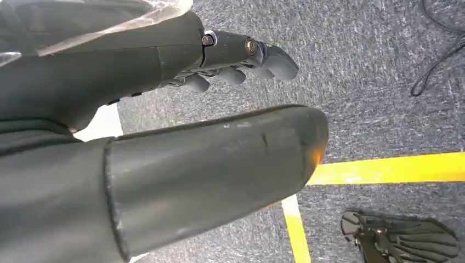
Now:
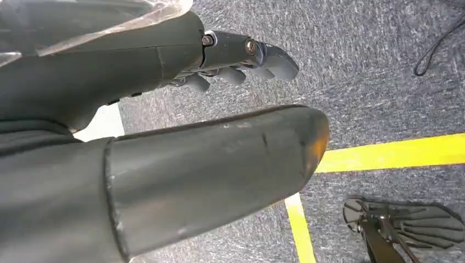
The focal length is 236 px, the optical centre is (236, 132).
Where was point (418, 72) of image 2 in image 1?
[415, 92]
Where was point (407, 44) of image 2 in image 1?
[404, 64]
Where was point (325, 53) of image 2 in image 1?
[325, 69]
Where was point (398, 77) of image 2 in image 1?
[396, 96]
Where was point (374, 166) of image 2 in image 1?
[372, 180]
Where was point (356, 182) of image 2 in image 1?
[354, 195]
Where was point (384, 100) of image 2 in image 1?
[381, 117]
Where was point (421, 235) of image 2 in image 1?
[416, 250]
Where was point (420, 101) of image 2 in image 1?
[416, 119]
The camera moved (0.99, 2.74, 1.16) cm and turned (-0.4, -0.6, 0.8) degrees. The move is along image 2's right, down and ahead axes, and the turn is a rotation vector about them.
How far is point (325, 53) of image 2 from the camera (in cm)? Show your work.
Same point in image 1: (325, 69)
Lens distortion: small
With the camera's turn undone = (325, 69) rotated by (0.4, 0.6, -0.8) degrees = (327, 66)
Parallax in y = 66 − 53 = 13 px
Pixels from centre = 66 − 132 = -66 px
Depth = (focal length × move down − pixels from centre × move ahead) / parallax = (236 × 2.74 − (-66) × 1.16) / 13 = (646.64 − (-76.56)) / 13 = 723.2 / 13 = 55.6 cm
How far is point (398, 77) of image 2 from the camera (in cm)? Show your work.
Same point in image 1: (396, 96)
Lens distortion: small
With the camera's turn undone = (396, 96) rotated by (0.4, 0.6, -0.8) degrees = (399, 92)
Parallax in y = 92 − 77 = 15 px
Pixels from centre = 92 − 132 = -40 px
Depth = (focal length × move down − pixels from centre × move ahead) / parallax = (236 × 2.74 − (-40) × 1.16) / 15 = (646.64 − (-46.4)) / 15 = 693.04 / 15 = 46.2 cm
